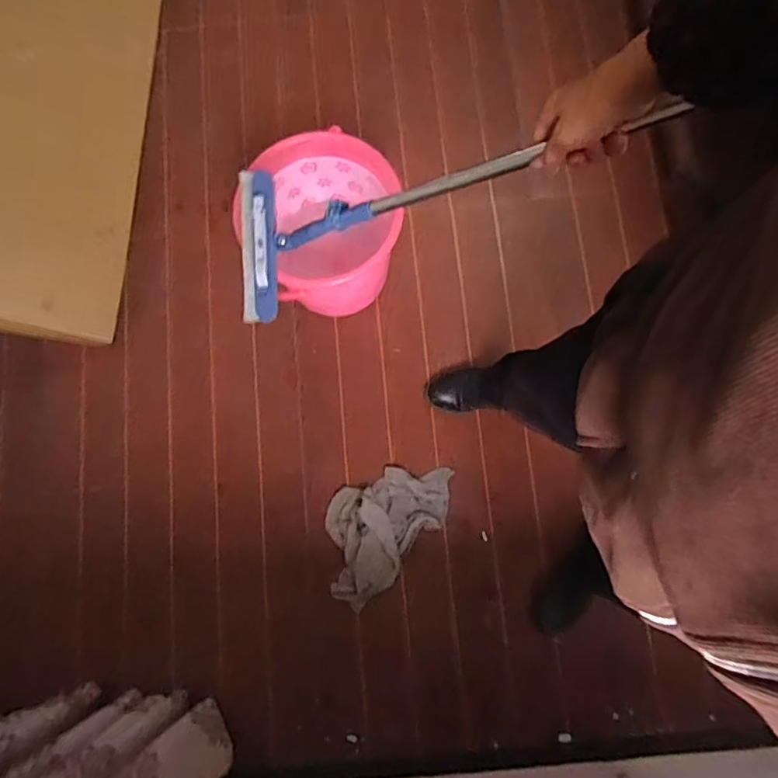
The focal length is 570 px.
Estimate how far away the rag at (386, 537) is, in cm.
122.3
